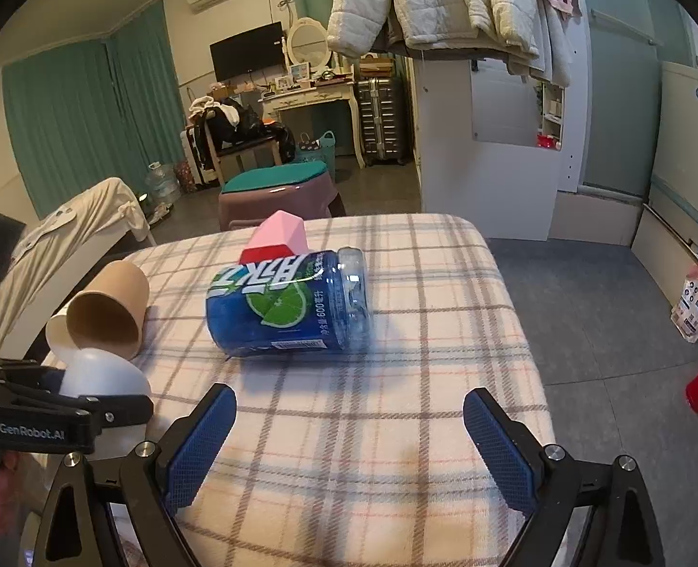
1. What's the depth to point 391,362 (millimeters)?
202
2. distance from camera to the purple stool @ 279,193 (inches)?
27.7
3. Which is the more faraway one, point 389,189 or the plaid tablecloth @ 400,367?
point 389,189
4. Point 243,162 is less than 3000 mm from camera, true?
yes
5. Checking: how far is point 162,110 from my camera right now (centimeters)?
250.5
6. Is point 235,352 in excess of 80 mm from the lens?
yes
